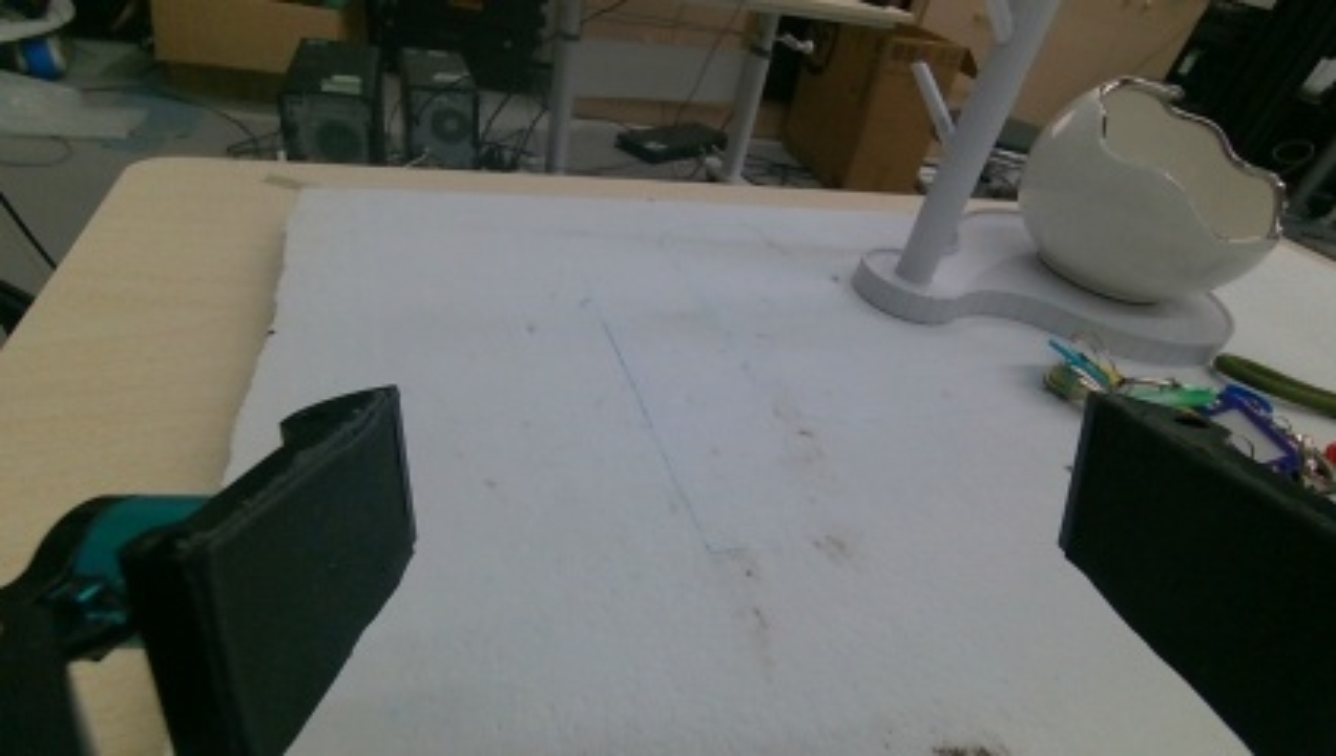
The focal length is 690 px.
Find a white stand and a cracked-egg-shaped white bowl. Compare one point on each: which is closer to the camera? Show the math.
White stand: pixel (965, 269), depth ~ 39.0 cm
Cracked-egg-shaped white bowl: pixel (1151, 212), depth ~ 34.4 cm
Depths: 34.4 < 39.0
Closer to the camera: cracked-egg-shaped white bowl
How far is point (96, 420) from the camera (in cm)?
23.1
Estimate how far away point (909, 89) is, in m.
2.142
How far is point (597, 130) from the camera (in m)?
2.429
